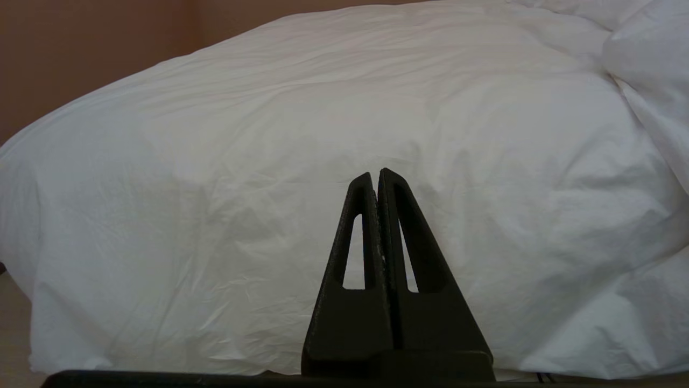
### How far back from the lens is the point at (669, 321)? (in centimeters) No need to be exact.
46

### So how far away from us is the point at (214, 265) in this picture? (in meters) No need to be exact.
0.49

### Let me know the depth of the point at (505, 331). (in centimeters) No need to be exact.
45

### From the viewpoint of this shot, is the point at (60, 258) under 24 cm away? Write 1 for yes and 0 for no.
0

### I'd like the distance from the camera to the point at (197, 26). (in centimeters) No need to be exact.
253

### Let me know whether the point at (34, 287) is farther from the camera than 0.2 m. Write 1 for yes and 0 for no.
1

